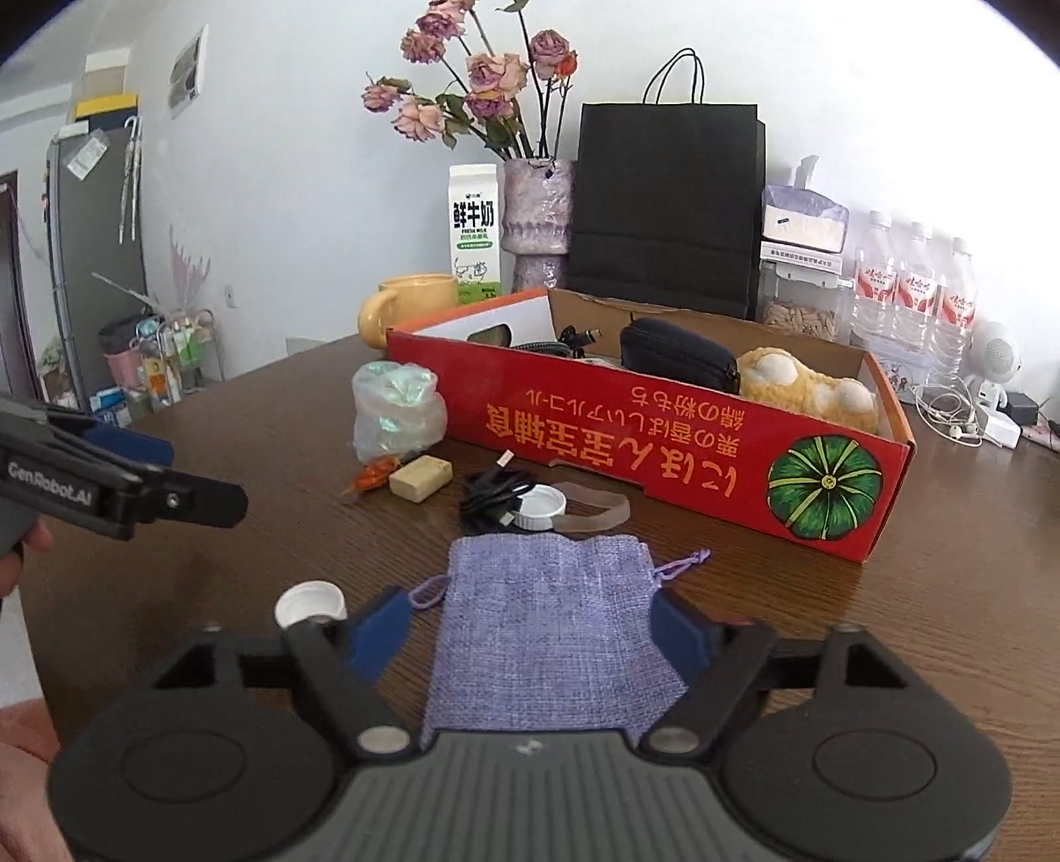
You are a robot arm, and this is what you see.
The side of the image the pale plastic bag located at 403,414 must move toward to reach the red cardboard box located at 704,450 is the right.
In the photo, the purple drawstring pouch appears, relative to the red cardboard box located at 704,450, more to the left.
In image terms, the vertical direction the purple drawstring pouch must move to reach the pale plastic bag located at 403,414 is up.
The horizontal direction the purple drawstring pouch must move in the image to reach the white bottle cap located at 311,600 is left.
